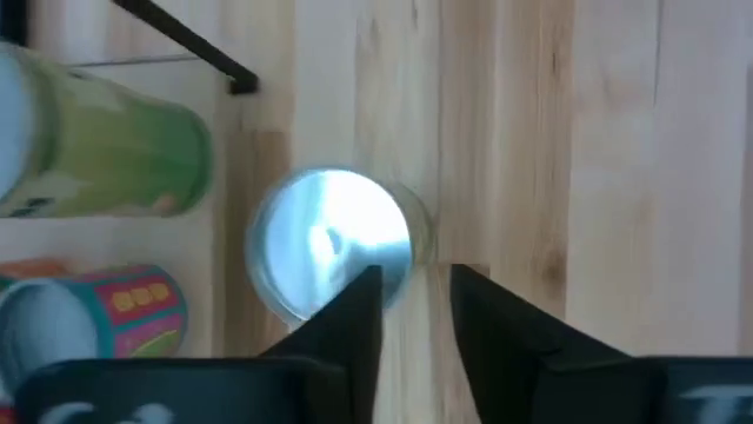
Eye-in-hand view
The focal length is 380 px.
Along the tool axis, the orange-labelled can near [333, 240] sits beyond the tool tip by 3.7 cm.
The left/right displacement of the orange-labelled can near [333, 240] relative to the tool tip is 2.8 cm left.
